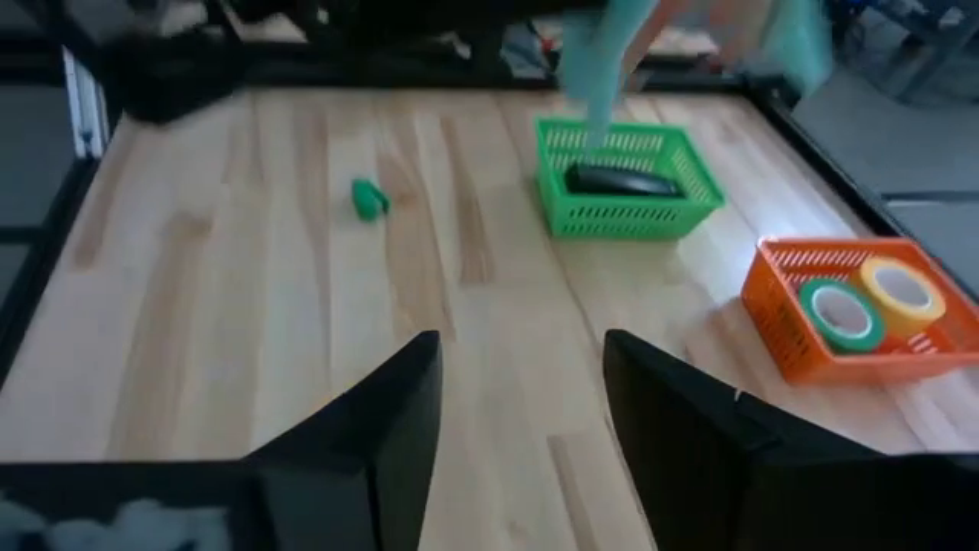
In this image, the depth of the green basket at [673, 207] is roughly 40.7 centimeters.
Relative to the end effector, the orange basket at [780, 328] falls on the right.
The lateral move that lines the hand up with the green basket at [673, 207] is 14.2 centimeters right.
In the gripper's forward direction, the gap from the tips to the orange basket at [780, 328] measures 23.7 centimeters.
